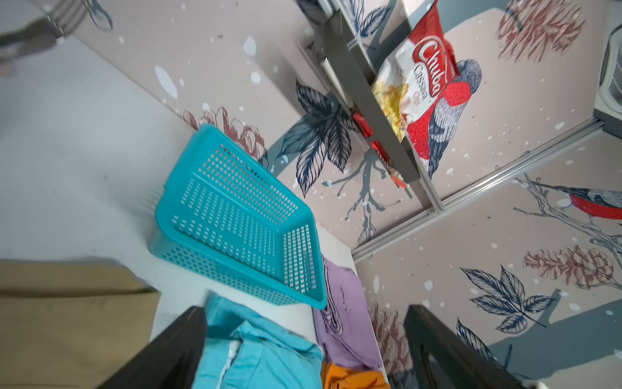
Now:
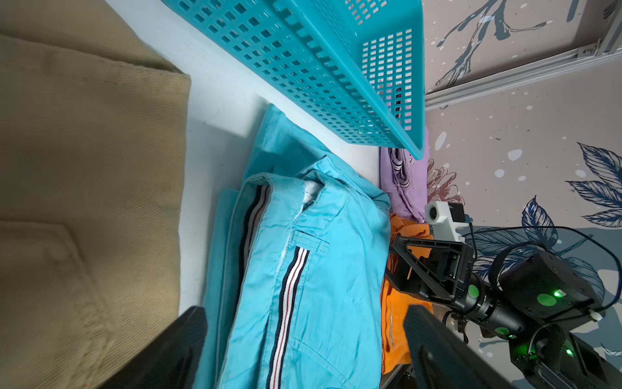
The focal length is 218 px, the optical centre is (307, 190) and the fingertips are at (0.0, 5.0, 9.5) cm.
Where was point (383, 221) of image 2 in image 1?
[307, 369]
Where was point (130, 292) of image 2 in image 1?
out of view
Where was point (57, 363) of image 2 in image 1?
out of view
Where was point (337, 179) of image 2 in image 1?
[257, 336]
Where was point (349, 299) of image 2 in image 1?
out of view
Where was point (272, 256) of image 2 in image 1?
out of view
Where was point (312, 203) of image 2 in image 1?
[236, 357]
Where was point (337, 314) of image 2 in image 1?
out of view
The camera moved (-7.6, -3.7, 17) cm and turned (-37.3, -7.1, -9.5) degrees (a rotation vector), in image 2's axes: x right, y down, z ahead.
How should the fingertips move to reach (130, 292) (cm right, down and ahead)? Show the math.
Match in image 1: out of view, so can't triangulate
Estimated depth ≈ 12.0 cm
Right of the camera ≈ -9.8 cm
Down from the camera ≈ 5.3 cm
From the fingertips = (right, down, depth) − fingertips = (-9.8, 5.3, 12.0) − (0.0, 5.0, 9.5) = (-9.8, 0.3, 2.5) cm
Between the fingers? no
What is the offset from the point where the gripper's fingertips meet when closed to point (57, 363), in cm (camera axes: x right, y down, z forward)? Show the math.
Match in image 1: out of view, so can't triangulate
Estimated depth ≈ 9.8 cm
Right of the camera ≈ -11.3 cm
Down from the camera ≈ 7.3 cm
From the fingertips = (right, down, depth) − fingertips = (-11.3, 7.3, 9.8) − (0.0, 5.0, 9.5) = (-11.3, 2.3, 0.3) cm
Between the fingers? no
